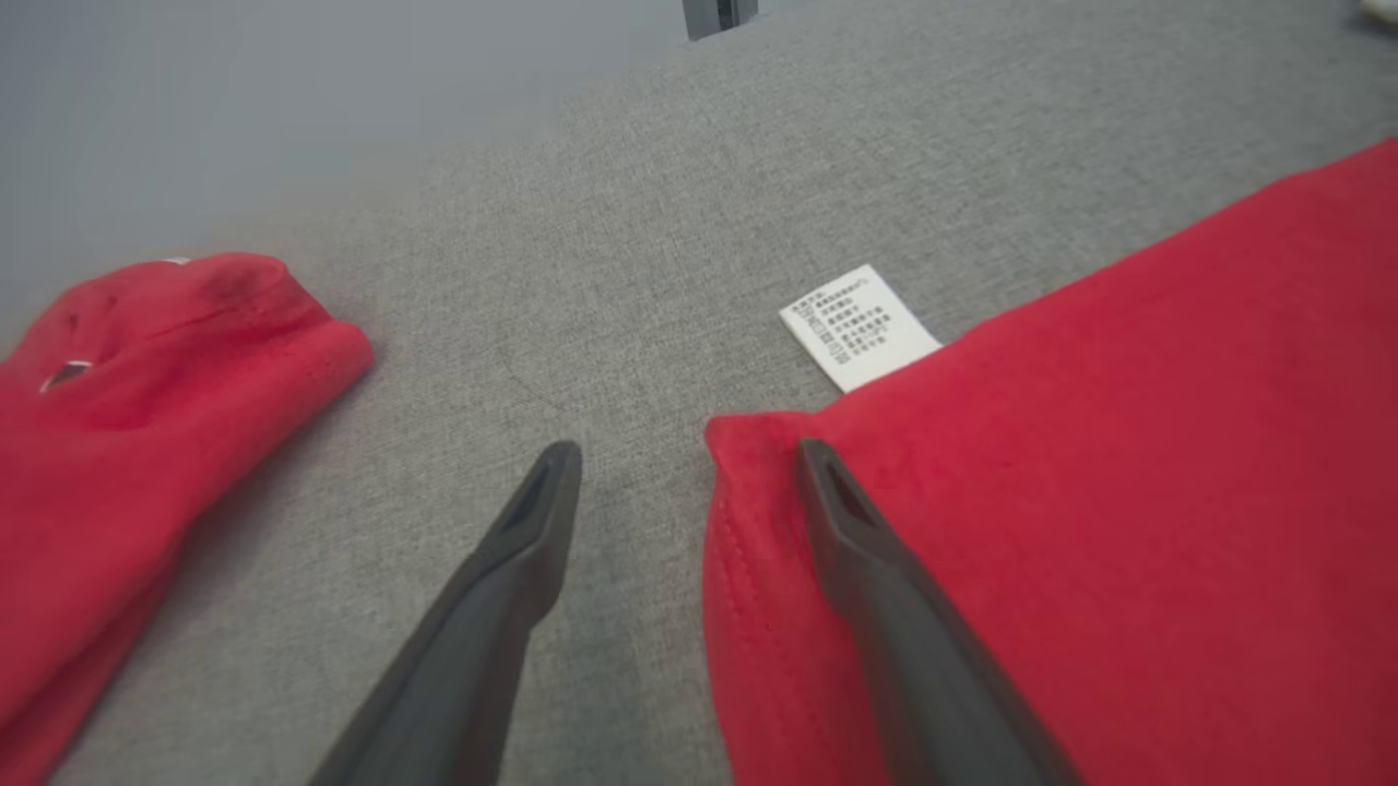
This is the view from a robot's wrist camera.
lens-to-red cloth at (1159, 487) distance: 93 mm
